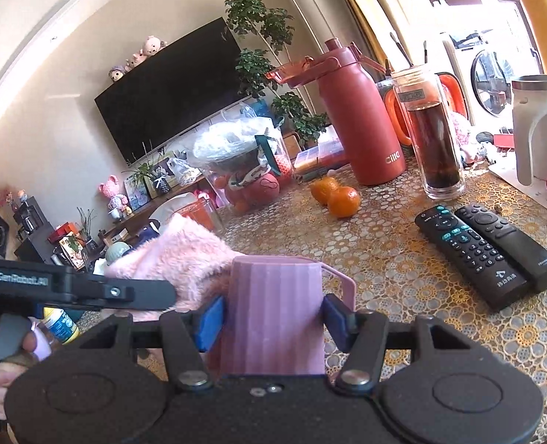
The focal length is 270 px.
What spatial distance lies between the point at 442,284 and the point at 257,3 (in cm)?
188.6

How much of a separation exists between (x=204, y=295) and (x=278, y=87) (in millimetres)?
1878

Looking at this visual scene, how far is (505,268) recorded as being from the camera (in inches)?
6.37

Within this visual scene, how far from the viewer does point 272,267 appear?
11.8 centimetres

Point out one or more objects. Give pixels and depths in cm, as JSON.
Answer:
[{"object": "desk", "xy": [410, 278], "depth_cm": 23.8}, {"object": "dark television", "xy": [170, 89], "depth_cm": 175.5}]

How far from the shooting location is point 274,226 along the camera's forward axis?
19.68 inches

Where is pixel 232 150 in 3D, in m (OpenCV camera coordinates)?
(-0.087, -0.151, 0.567)

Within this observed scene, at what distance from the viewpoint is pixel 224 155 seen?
559 mm

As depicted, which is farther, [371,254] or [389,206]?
[389,206]

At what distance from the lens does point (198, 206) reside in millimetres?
579

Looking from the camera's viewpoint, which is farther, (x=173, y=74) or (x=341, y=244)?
(x=173, y=74)

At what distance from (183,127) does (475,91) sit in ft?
6.666

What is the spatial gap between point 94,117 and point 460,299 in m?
2.552

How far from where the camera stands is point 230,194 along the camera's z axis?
650mm

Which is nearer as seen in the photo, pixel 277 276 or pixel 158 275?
pixel 277 276

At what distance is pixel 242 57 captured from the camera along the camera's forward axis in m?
1.574

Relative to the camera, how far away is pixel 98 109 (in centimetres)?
183.5

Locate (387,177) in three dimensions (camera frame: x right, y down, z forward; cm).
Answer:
(19.5, -7.7, 43.9)
